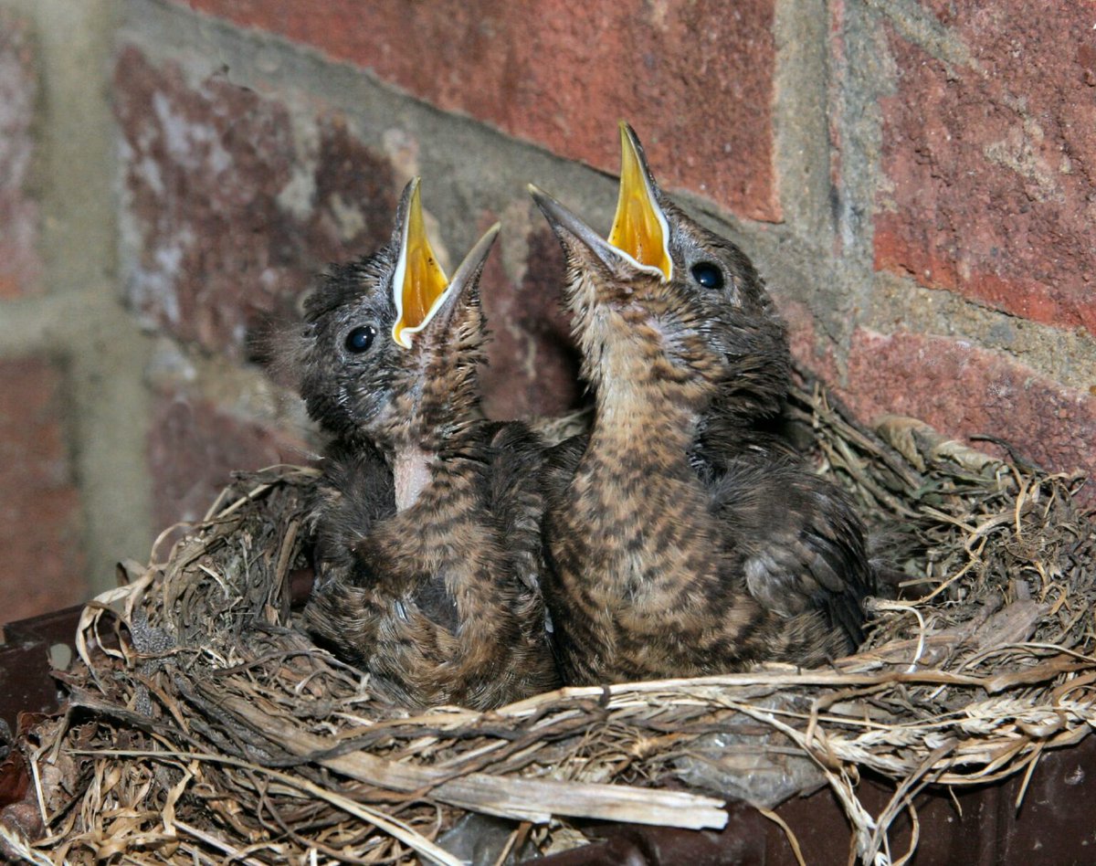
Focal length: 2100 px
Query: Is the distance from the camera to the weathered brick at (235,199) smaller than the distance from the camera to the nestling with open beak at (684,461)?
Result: no
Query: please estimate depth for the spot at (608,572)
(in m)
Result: 0.355 m
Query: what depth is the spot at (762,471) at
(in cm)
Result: 37.0 cm
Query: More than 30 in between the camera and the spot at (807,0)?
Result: no
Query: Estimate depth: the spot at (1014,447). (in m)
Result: 0.358 m
